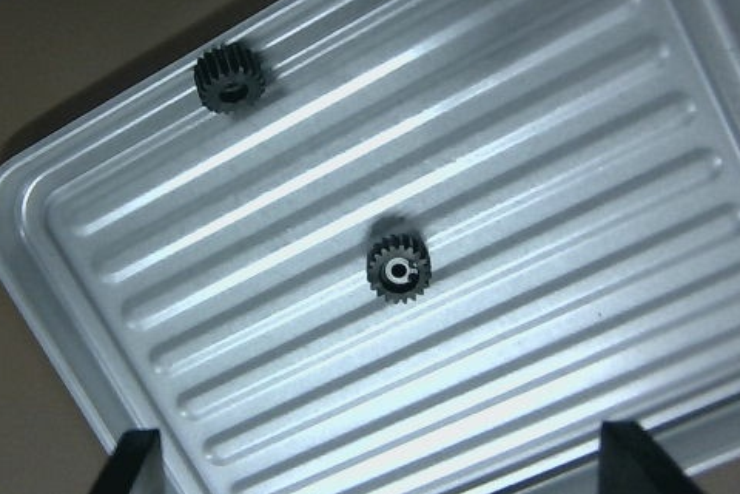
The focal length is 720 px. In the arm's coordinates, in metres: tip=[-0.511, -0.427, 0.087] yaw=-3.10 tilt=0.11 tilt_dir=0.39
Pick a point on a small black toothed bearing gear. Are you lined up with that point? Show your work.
Small black toothed bearing gear: pixel (398, 264)
Where the gripper would land: (384, 310)
Error right in the picture ≈ 0.005 m
Error up in the picture ≈ 0.018 m
Picture right, in the arm's axes = (cos(yaw), sin(yaw)) = (cos(-3.10), sin(-3.10)) = (-0.999, -0.042)
Picture up, in the arm's axes = (-sin(yaw), cos(yaw)) = (0.042, -0.999)
Move = error right · picture right + error up · picture up = 0.005 · (-0.999, -0.042) + 0.018 · (0.042, -0.999) = (-0.004, -0.018) m
New position = tip + move = (-0.511, -0.427) + (-0.004, -0.018) = (-0.515, -0.445) m
Length of the move = √((-0.004)² + (-0.018)²) = 0.018 m
Lined up (within 0.02 m)? 0.018 < 0.02, so yes
